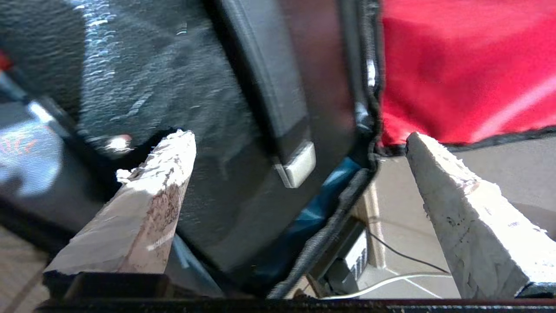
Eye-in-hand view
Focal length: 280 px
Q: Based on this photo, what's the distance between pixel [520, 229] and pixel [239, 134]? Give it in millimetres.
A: 133 millimetres.
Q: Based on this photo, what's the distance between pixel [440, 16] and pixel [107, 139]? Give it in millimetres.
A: 221 millimetres.
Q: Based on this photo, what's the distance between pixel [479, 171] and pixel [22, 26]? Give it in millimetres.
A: 421 millimetres.
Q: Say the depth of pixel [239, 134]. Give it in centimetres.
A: 17 centimetres.
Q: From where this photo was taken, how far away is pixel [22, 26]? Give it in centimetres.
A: 9 centimetres.
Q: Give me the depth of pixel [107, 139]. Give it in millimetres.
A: 108 millimetres.
